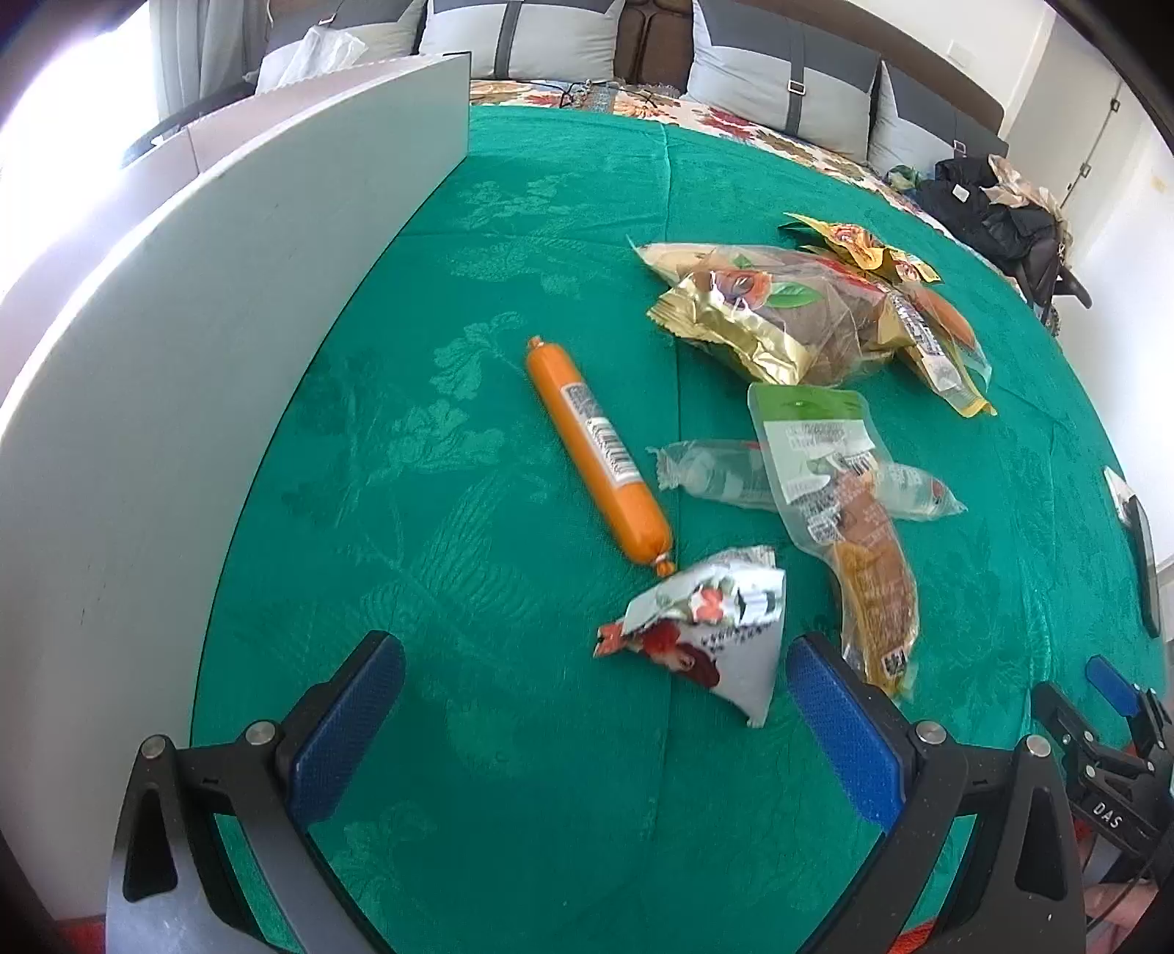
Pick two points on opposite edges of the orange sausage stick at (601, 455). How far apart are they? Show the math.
Actual size ≈ 1.7 cm
Edges: (577, 468), (622, 444)
Size in pixels = sqrt((622 - 577)^2 + (468 - 444)^2) = 51 px
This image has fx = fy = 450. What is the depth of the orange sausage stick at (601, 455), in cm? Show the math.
Distance = focal length * actual size / size in pixels = 450 * 1.7 / 51 = 15.0 cm
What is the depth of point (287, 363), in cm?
14.6
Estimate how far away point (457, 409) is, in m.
0.162
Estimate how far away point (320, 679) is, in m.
0.111
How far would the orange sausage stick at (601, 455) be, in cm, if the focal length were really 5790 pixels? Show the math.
Distance = focal length * actual size / size in pixels = 5790 * 1.7 / 51 = 193.0 cm
